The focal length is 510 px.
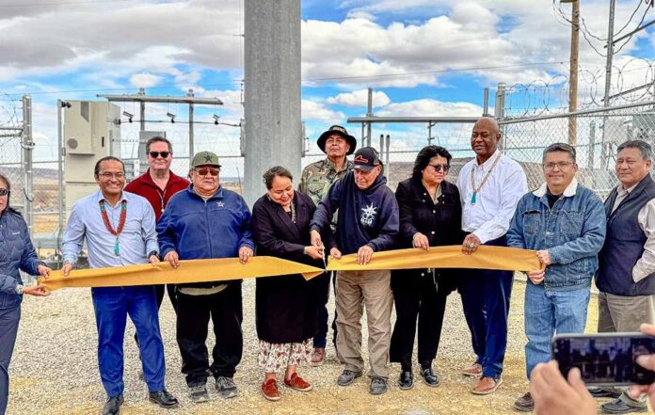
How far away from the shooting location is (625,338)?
1.38 meters

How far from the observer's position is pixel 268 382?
15.4 feet

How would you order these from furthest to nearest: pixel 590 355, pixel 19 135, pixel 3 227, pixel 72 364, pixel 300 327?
pixel 19 135
pixel 72 364
pixel 300 327
pixel 3 227
pixel 590 355

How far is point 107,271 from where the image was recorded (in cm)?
425

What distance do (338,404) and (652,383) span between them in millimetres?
3506

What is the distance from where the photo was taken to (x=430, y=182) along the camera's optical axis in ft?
15.5

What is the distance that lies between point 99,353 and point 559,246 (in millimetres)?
3931

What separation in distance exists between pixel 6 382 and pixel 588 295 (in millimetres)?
4613

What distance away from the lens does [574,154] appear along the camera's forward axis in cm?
414

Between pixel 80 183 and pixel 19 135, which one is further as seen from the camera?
pixel 80 183

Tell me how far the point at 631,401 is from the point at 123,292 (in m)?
4.38

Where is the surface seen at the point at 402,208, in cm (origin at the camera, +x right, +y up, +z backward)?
(71, -1, -480)

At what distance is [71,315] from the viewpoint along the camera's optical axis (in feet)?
24.7

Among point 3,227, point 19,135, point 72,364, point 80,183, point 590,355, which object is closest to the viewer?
point 590,355

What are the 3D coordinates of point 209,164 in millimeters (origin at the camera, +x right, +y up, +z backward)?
(-1028, 377, -4422)

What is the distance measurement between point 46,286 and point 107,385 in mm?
991

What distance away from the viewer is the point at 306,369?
534 centimetres

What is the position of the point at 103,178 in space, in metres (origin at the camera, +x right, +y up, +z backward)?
(-1.86, 0.24, -4.21)

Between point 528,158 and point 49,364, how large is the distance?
7.69m

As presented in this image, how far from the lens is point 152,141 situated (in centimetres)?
483

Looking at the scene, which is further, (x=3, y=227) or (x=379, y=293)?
(x=379, y=293)

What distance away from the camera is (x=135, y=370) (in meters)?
5.40

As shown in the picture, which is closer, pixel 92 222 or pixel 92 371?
pixel 92 222
